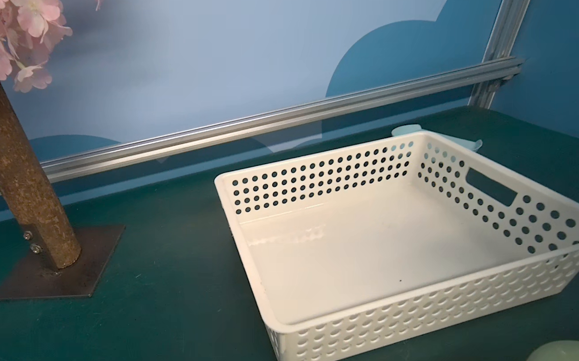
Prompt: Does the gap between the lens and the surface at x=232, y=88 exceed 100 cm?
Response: no

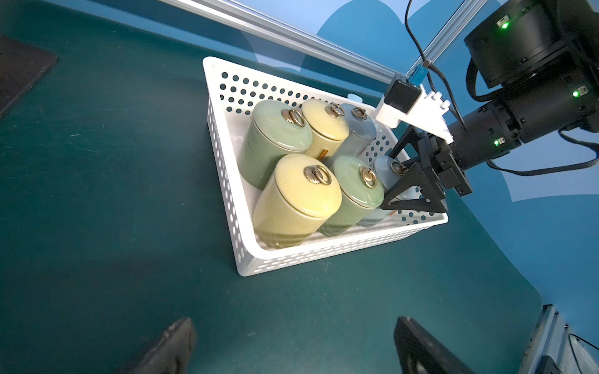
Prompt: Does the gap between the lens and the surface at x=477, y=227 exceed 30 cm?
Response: yes

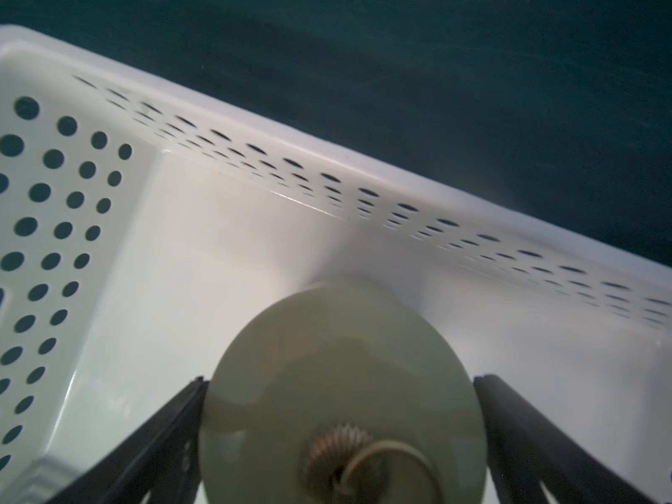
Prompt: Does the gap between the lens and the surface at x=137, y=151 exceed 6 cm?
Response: yes

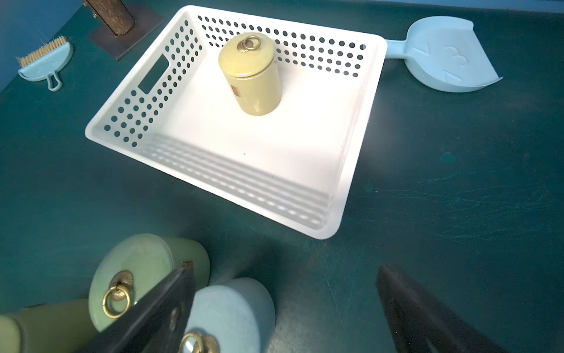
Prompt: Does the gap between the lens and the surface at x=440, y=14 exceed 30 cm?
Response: yes

